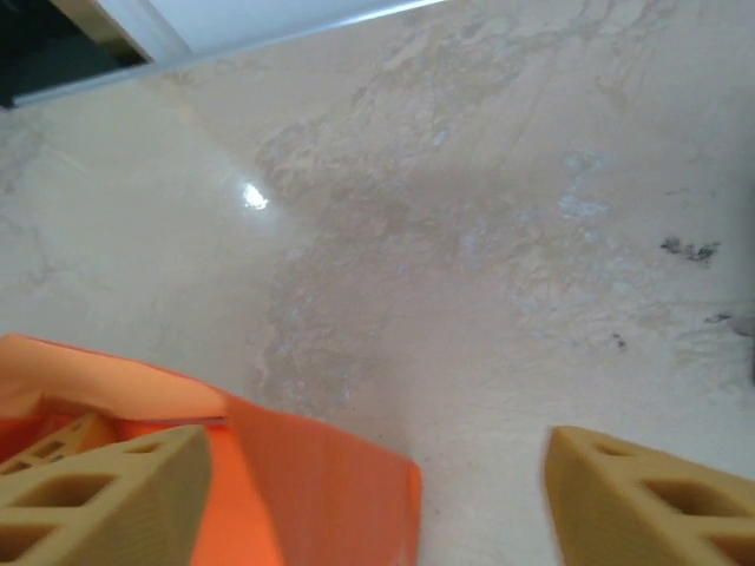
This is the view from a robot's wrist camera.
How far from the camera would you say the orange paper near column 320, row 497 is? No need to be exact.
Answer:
17 cm.
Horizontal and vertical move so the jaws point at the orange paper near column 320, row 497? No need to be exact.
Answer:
Left 2 cm, down 8 cm.
